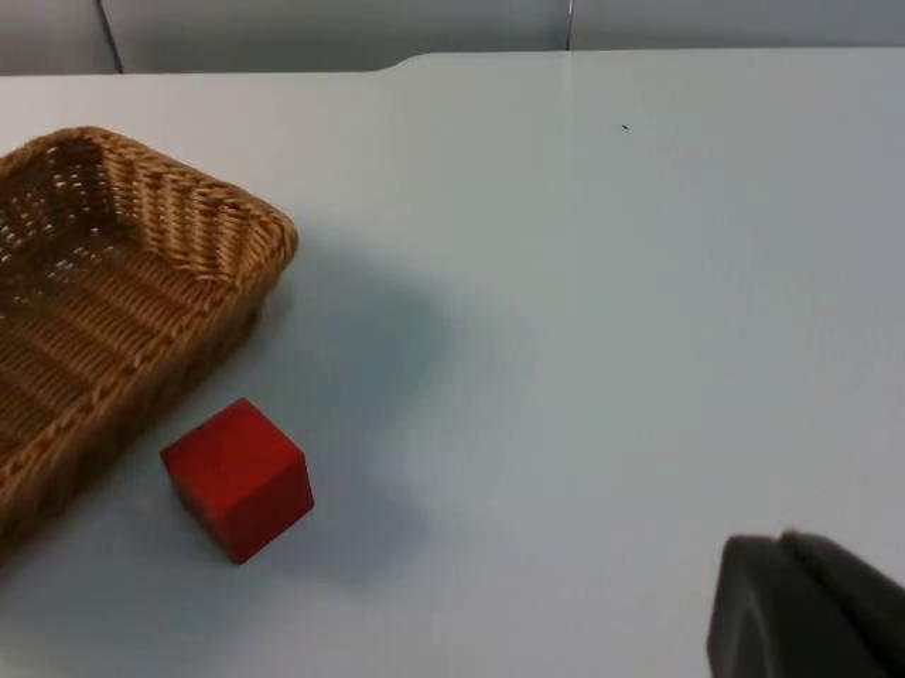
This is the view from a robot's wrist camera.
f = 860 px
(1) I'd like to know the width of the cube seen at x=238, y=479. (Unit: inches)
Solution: 2.5 in.
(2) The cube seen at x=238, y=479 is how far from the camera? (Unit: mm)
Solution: 412 mm.
